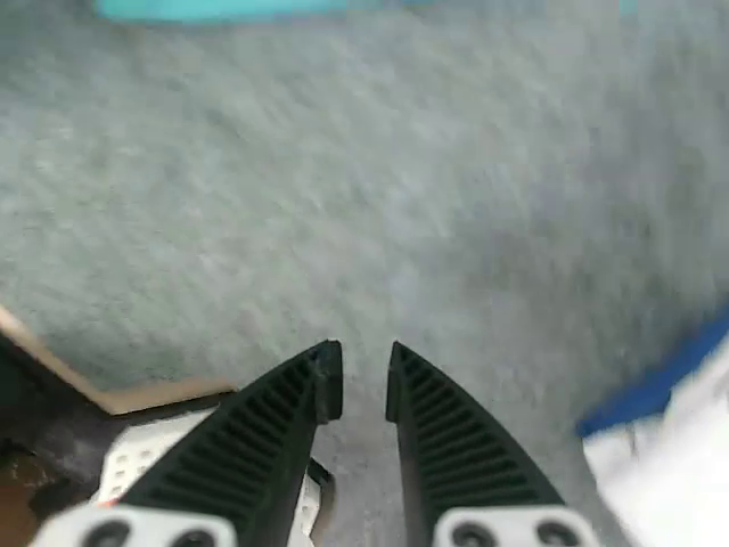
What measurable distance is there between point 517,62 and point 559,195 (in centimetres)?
5.8

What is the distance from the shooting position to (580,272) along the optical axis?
0.232 m

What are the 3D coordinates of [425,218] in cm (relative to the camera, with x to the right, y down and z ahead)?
(2.1, -2.4, 22.1)

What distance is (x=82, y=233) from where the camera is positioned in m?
0.216

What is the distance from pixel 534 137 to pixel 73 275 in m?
0.204

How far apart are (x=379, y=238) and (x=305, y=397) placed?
11.9 centimetres

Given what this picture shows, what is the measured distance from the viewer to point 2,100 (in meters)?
0.198

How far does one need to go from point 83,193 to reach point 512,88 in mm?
179

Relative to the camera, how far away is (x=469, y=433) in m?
0.099

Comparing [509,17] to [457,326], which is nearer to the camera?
[509,17]

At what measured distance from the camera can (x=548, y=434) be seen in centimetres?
26.0

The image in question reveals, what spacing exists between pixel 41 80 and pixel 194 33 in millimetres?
62

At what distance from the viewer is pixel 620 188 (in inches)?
8.70

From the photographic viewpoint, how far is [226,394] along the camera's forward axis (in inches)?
9.65

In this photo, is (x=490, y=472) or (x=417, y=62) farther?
(x=417, y=62)

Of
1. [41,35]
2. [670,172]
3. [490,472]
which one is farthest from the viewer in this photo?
[670,172]

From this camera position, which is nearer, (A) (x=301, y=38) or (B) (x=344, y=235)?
(A) (x=301, y=38)

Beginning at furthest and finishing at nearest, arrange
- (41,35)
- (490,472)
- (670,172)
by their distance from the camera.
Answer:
1. (670,172)
2. (41,35)
3. (490,472)

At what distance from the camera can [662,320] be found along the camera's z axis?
0.242 metres

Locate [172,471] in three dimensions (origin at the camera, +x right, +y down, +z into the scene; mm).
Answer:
(-34, 32, 85)

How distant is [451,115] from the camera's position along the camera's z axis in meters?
0.209

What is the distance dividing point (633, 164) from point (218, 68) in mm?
174

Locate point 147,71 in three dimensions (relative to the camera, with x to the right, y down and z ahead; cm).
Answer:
(-8.7, -7.8, 19.7)
